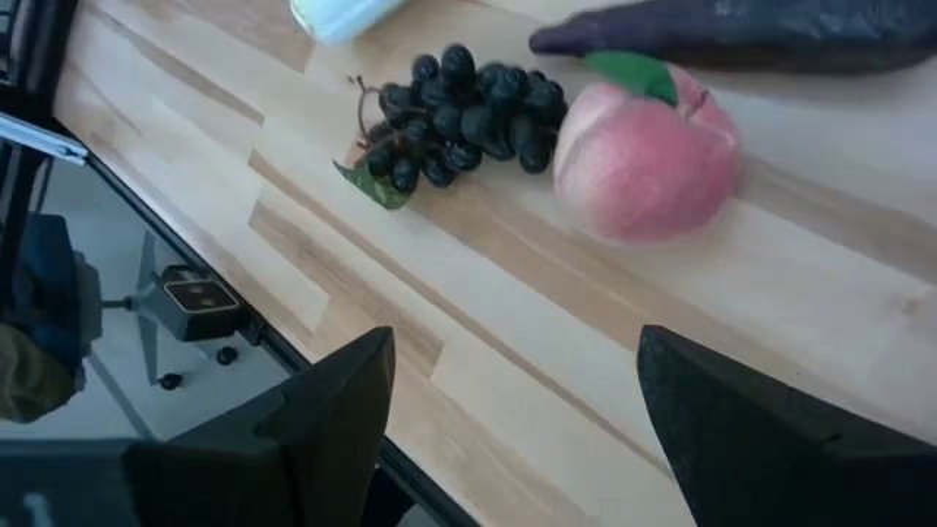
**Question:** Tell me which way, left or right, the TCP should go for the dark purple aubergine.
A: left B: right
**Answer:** B

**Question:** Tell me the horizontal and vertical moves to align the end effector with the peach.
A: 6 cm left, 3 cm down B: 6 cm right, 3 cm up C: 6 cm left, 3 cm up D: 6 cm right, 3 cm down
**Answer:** B

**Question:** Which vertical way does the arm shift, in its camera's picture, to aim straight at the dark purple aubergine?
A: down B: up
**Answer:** B

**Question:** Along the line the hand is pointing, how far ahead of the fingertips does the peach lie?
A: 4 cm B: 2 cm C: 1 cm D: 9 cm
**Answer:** D

